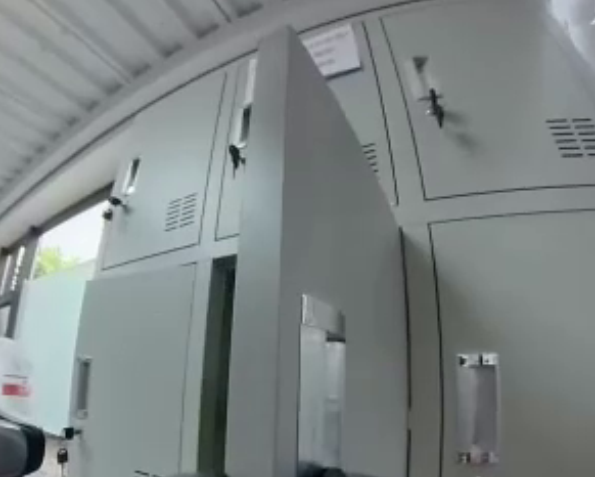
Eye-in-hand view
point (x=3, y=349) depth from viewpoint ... 105 centimetres
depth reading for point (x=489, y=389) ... 24 centimetres
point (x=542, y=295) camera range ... 26 centimetres
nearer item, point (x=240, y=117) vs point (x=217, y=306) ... point (x=217, y=306)
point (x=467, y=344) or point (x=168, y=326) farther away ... point (x=168, y=326)
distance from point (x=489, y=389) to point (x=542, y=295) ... 11 centimetres
